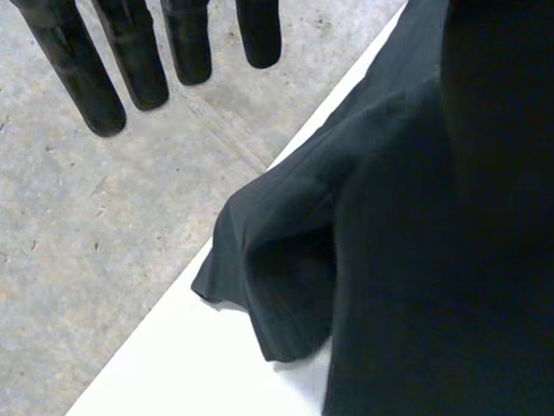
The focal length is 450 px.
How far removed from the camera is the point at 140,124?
0.522 m

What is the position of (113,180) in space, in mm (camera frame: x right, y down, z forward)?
(-191, -32, 512)

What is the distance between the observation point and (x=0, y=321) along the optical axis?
470mm

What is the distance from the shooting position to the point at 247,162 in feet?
1.898

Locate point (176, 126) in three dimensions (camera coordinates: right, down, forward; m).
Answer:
(-0.123, -0.101, 0.540)

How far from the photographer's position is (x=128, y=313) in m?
0.524

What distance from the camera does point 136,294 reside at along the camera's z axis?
0.527m

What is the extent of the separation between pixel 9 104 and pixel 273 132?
0.312 meters

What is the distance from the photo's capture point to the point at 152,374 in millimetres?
382

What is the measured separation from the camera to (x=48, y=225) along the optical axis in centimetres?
48.6

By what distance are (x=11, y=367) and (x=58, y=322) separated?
6.5cm

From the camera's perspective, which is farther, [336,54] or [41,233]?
[336,54]

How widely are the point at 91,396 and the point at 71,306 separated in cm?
9.9

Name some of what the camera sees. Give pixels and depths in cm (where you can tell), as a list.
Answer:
- garment (464, 258)
- grey floor (0, 258): 46.8 cm

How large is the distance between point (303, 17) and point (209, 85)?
0.170 meters

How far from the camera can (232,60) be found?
565 millimetres

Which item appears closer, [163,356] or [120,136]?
[163,356]
